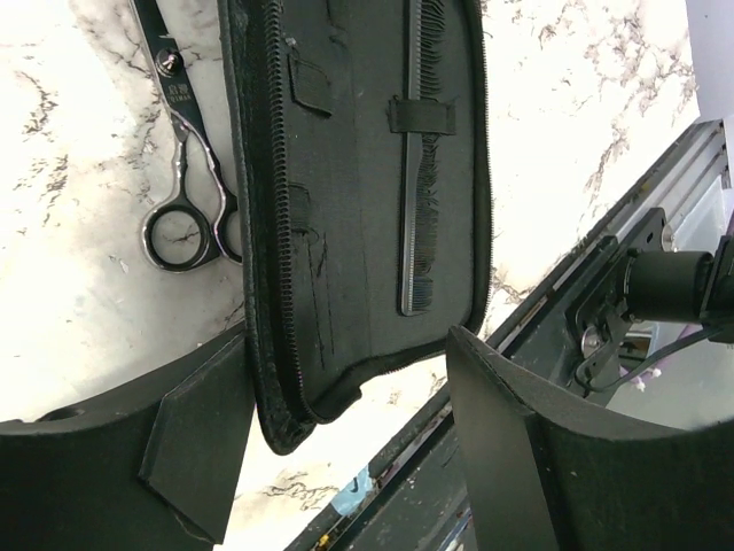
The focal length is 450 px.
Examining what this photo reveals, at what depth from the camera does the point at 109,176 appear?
6.24 inches

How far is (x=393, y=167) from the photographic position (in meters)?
0.221

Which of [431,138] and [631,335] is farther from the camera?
[631,335]

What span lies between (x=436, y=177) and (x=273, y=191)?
11.7 cm

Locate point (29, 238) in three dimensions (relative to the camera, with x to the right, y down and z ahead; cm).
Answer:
(-11.1, -1.4, 14.5)

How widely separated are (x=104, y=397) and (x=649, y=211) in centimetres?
49.6

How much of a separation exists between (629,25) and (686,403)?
16.31 inches

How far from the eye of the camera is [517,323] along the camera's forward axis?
32.7cm

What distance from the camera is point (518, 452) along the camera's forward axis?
0.077 m

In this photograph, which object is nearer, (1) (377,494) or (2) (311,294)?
(2) (311,294)

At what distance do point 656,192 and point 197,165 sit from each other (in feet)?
1.519

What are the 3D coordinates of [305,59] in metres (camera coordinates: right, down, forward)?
(-0.025, -0.088, 0.176)

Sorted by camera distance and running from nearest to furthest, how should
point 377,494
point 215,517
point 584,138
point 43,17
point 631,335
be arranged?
1. point 215,517
2. point 43,17
3. point 377,494
4. point 584,138
5. point 631,335

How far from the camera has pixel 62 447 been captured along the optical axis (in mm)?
55

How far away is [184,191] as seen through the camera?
0.567 ft

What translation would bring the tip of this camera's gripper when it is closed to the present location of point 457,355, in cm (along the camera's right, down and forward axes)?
(3.2, 0.3, -1.8)

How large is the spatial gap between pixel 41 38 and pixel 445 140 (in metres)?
0.175

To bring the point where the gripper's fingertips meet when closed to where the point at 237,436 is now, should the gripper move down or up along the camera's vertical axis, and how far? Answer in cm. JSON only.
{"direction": "down", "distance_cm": 2.4}

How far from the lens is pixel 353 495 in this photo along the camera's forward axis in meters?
0.253

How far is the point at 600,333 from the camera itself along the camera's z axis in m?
0.370

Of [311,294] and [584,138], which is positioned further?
[584,138]

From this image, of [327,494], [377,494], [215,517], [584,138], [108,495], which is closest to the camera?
[108,495]

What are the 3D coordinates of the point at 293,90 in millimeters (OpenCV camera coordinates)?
(-29, -71, 167)

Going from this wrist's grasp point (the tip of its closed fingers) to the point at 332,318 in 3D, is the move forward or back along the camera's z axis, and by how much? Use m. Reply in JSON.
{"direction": "forward", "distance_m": 0.044}

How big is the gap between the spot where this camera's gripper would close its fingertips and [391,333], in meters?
0.080

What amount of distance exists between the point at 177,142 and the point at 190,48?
0.038 m

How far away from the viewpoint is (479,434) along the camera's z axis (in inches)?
4.10
